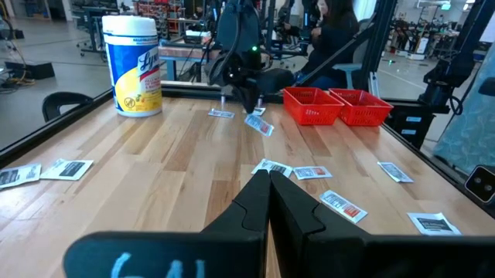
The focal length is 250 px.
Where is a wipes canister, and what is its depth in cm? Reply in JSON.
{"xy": [129, 31], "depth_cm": 50.1}
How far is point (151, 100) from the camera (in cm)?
58.6
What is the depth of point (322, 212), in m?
0.07
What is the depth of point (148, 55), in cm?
54.2
